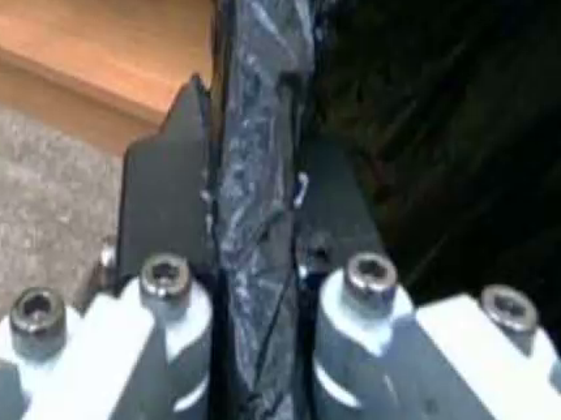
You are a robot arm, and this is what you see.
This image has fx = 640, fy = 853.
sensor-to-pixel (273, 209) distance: 10.0 centimetres.
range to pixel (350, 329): 9.4 centimetres.
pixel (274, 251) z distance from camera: 9.8 centimetres.
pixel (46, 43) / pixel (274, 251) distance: 52.0 centimetres.
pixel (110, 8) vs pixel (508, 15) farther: Pixel (110, 8).
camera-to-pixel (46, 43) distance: 55.6 centimetres.
